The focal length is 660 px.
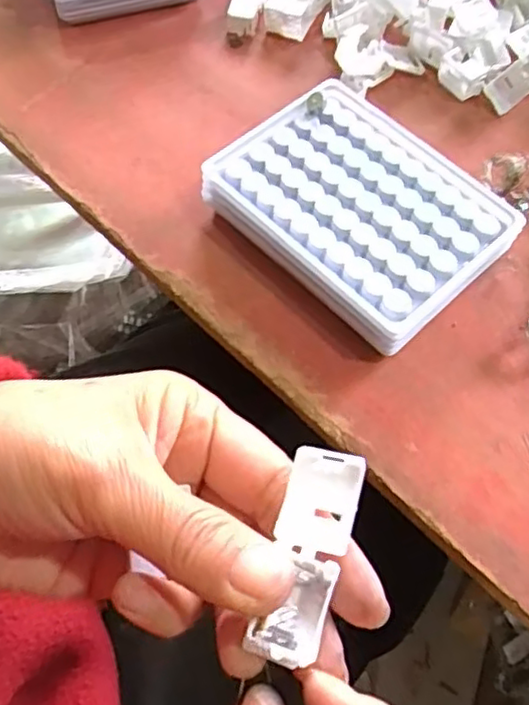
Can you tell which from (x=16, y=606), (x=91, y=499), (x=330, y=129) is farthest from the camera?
(x=330, y=129)

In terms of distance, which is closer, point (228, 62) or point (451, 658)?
point (228, 62)

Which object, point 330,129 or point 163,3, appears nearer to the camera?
point 330,129

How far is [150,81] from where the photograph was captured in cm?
38.8

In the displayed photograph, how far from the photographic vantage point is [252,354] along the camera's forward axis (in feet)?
1.005

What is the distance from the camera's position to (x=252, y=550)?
16.4cm

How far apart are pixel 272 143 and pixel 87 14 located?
6.64 inches

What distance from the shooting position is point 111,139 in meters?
0.367

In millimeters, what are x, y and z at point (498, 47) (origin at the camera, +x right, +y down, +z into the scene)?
(135, -176, 381)

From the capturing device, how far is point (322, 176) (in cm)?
32.0

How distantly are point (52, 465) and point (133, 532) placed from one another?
0.085ft

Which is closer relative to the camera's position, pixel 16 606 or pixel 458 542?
pixel 458 542

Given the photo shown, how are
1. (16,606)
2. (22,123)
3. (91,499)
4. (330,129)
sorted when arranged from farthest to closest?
(22,123) → (330,129) → (16,606) → (91,499)

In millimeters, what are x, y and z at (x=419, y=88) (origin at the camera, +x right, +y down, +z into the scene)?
(91, -154, 386)

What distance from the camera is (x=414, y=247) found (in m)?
0.304

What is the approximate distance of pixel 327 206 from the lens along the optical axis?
1.028 feet

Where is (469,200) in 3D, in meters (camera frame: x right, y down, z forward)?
(0.098, -0.073, 0.316)

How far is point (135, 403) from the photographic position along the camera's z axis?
189 mm

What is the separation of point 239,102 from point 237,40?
0.049 metres

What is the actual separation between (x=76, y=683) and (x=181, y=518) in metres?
0.180

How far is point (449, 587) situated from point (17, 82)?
657 millimetres

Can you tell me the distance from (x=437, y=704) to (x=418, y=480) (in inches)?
22.00

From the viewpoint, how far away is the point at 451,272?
29.6cm
